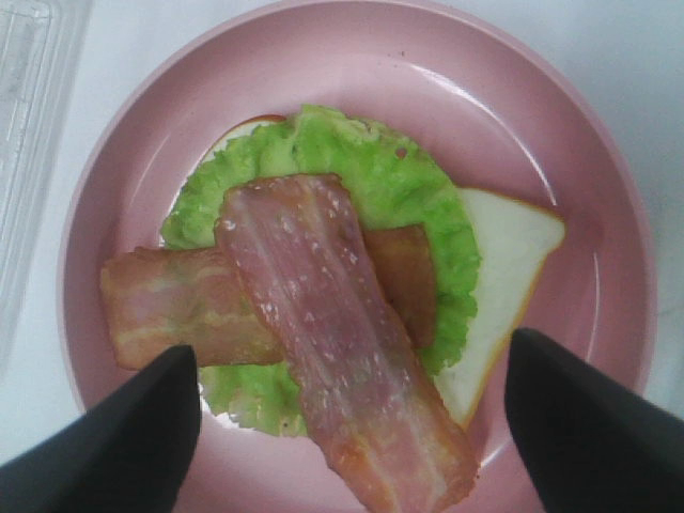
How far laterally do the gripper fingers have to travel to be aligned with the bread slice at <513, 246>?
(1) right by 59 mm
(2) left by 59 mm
1
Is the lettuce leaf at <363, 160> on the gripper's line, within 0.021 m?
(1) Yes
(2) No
2
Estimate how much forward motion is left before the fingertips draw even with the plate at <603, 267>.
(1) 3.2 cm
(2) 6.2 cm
2
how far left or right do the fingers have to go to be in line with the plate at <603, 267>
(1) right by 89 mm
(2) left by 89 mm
1
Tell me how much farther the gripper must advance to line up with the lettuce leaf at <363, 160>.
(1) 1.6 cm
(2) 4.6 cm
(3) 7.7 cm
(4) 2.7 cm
3
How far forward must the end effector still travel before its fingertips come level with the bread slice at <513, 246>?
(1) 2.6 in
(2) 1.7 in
1
